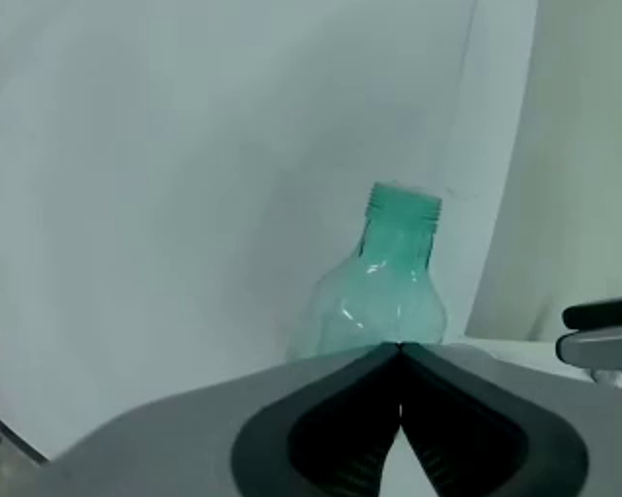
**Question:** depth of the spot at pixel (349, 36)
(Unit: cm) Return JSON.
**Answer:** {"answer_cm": 31.2}

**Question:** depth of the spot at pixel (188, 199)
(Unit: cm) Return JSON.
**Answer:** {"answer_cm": 40.1}

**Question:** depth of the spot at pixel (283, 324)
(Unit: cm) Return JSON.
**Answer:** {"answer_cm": 41.4}

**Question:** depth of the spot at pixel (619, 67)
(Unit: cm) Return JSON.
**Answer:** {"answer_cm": 32.5}

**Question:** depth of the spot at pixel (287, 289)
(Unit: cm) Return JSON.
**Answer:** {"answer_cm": 40.2}

